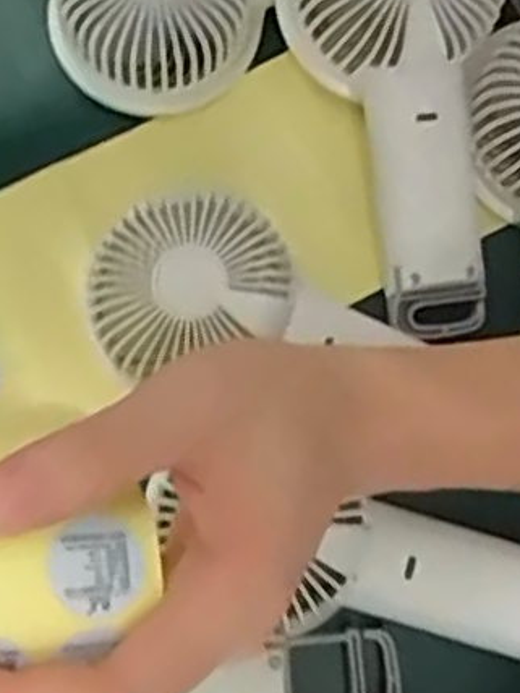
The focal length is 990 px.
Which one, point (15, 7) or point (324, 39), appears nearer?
point (324, 39)

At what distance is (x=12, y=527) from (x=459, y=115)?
251 millimetres

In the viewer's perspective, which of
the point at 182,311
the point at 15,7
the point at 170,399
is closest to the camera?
the point at 170,399

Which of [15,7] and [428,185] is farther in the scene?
[15,7]

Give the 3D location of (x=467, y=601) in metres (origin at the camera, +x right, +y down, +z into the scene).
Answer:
(0.076, 0.094, 0.366)

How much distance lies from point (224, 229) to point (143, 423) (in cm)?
15.7

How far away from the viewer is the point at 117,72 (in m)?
0.41

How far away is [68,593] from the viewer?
0.753 ft

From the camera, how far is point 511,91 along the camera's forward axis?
392 millimetres

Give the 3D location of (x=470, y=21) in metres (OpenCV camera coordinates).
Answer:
(0.081, -0.126, 0.386)

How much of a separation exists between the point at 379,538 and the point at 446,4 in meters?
0.20

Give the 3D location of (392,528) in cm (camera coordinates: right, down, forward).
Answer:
(4.9, 6.7, 36.8)

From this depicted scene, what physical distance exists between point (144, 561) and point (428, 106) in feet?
0.74

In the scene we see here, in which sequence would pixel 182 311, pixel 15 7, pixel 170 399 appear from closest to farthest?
pixel 170 399
pixel 182 311
pixel 15 7

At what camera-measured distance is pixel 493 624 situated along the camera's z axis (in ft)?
1.20

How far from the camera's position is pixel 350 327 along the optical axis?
40.4 cm

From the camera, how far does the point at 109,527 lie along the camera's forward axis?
9.42 inches

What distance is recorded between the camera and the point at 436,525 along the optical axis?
371mm

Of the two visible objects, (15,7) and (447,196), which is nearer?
(447,196)

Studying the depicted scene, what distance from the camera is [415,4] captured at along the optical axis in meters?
0.38

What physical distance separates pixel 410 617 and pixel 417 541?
28 millimetres

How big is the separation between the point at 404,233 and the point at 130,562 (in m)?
0.20

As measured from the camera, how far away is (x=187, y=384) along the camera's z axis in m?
0.25
